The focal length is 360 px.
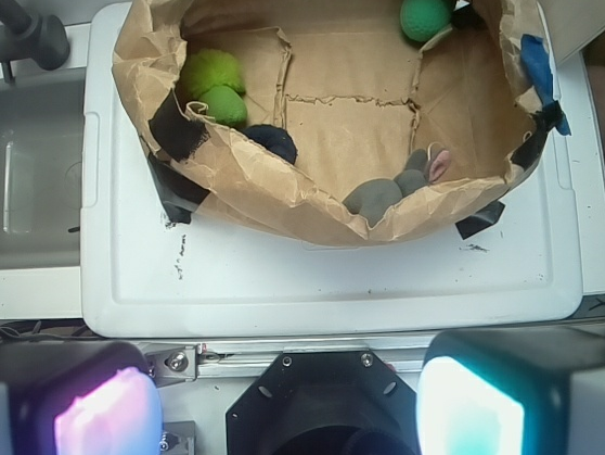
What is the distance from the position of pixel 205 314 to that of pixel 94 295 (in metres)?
0.094

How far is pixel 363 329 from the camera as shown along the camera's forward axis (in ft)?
0.917

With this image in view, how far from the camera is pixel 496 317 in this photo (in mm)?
285

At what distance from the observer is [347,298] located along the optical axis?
28.2 centimetres

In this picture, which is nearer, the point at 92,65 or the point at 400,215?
the point at 400,215

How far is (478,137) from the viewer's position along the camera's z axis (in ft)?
0.977

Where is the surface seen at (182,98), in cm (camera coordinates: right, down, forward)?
(-9.3, -10.1, 27.5)

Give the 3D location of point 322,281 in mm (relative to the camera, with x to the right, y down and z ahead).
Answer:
(16, 43, 283)

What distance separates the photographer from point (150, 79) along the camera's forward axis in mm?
182

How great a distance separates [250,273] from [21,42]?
0.290 m

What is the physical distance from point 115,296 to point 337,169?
0.207 metres

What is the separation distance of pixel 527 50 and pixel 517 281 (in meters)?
0.174

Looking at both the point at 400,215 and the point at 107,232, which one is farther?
the point at 107,232

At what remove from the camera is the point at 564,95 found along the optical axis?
31.2 cm

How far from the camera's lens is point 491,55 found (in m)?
0.293

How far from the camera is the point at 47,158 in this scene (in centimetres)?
36.1

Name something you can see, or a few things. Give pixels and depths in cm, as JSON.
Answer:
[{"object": "sink", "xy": [13, 178], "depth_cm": 36.0}, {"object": "green ball", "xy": [425, 15], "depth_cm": 28.0}, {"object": "basin", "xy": [29, 194], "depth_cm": 35.8}, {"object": "white tray", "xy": [327, 276], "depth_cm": 28.4}]
